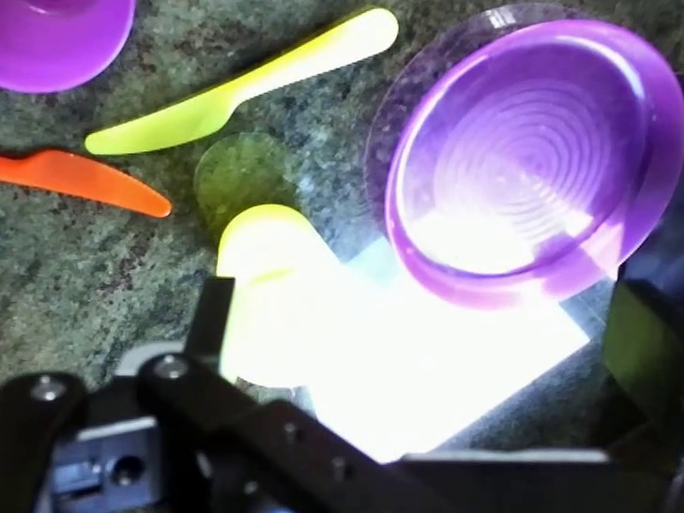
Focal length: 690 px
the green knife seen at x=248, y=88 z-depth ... 355 millimeters
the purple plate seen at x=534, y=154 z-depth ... 421 millimeters
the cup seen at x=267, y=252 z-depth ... 338 millimeters
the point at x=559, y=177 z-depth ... 436 millimeters
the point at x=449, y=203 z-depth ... 425 millimeters
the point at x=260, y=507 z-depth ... 98 millimeters
